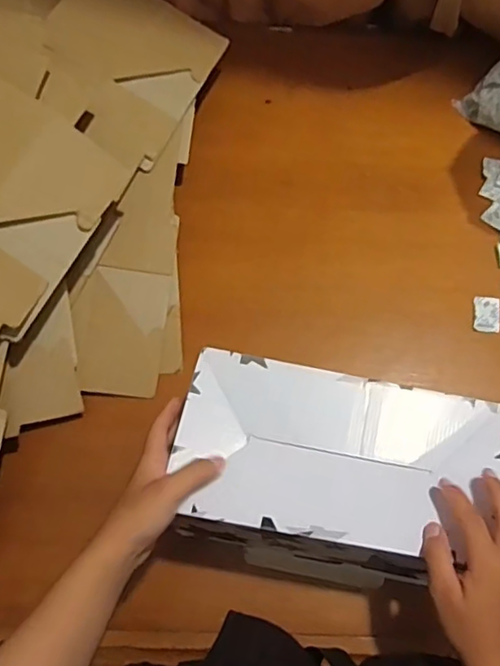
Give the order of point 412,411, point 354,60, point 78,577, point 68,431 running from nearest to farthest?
point 78,577, point 412,411, point 68,431, point 354,60

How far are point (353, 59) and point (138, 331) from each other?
1.526 ft

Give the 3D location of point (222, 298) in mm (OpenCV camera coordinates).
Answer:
(-26, -33, 650)

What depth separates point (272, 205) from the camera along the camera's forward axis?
687 millimetres

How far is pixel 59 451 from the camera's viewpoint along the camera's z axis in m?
0.60

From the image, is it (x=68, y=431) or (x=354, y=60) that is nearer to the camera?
(x=68, y=431)

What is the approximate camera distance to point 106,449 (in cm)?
60.1

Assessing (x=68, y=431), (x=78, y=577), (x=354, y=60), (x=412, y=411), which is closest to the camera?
(x=78, y=577)

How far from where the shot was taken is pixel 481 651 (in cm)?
37.3

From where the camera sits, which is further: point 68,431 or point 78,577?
point 68,431

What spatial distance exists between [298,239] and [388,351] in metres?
0.17

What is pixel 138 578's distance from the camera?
53.8cm

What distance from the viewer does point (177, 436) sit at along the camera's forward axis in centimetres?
48.5

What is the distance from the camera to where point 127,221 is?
2.153 ft

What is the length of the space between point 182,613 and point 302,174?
50.1 cm

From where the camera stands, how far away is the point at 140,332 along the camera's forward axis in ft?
2.06

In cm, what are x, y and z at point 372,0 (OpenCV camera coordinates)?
(15.3, -39.3, 73.1)

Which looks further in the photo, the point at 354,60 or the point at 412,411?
the point at 354,60

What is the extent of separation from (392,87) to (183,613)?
2.214 ft

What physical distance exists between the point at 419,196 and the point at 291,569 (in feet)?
1.48

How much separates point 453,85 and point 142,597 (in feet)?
2.33

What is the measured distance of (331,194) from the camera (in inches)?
27.38

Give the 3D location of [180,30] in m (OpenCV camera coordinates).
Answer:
(-0.075, -0.347, 0.734)
